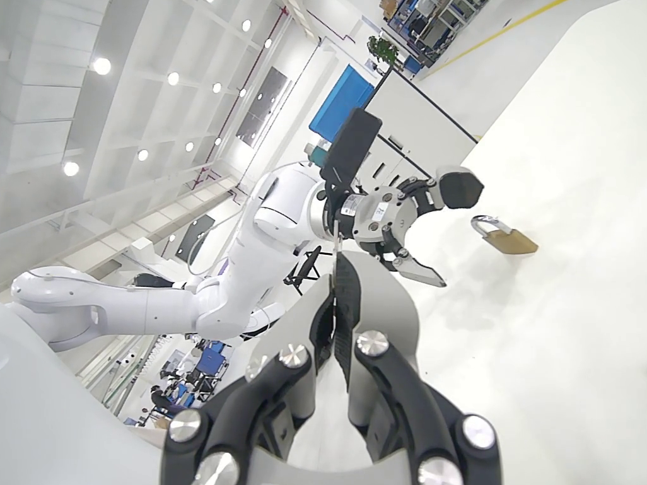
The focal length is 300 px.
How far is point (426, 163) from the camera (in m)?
1.815
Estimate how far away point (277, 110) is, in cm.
537.1
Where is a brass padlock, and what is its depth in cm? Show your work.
Pixel: (511, 242)
Endpoints: (471, 220), (531, 253)
Apparent size = √((531 − 471)² + (253 − 220)²) = 68 px
True size ≈ 6.4 cm
Distance from the camera = focal length × true size / apparent size = 300 × 6.4 / 68 = 28.2 cm
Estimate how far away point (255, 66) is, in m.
5.196
